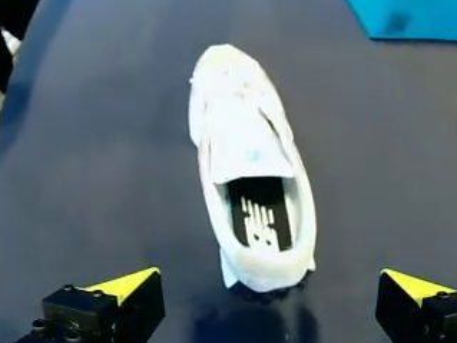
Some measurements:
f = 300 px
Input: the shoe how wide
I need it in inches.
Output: 3.4 inches
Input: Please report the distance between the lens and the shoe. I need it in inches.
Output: 9.5 inches
